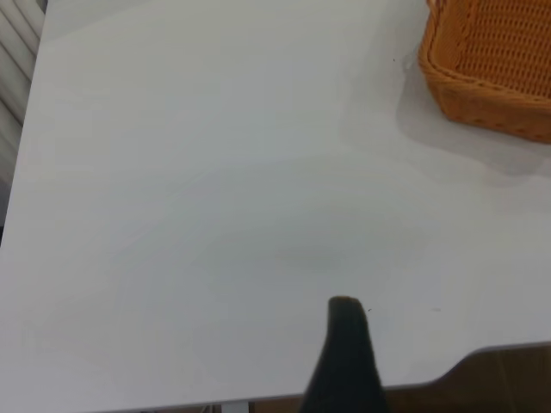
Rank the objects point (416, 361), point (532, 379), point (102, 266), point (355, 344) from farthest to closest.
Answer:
point (532, 379) → point (102, 266) → point (416, 361) → point (355, 344)

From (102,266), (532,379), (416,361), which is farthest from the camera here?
(532,379)

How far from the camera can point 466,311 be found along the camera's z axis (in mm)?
468

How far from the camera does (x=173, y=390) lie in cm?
45.9

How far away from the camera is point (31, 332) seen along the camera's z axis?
0.494 meters

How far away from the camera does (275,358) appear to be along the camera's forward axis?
464 millimetres

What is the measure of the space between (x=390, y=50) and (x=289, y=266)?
11.53 inches

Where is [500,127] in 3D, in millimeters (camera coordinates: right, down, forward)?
(220, -85, 533)

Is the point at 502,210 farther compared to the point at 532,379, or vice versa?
the point at 532,379

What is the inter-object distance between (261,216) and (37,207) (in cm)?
23.6

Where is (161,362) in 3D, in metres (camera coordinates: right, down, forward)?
(-0.106, 0.133, 0.471)

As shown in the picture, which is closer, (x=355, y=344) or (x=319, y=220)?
(x=355, y=344)

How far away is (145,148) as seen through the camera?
58.0 centimetres

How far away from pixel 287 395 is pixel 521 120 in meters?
0.332

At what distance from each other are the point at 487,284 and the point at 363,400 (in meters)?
0.432

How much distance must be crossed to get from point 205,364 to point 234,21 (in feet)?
1.380

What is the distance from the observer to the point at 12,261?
529 millimetres

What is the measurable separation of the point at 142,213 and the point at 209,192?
0.072m

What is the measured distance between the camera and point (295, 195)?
538 mm

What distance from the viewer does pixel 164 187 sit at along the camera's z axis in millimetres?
555

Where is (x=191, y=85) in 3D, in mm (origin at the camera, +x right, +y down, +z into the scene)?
(-105, -149, 617)

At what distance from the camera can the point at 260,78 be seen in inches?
24.19

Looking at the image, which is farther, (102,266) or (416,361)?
(102,266)
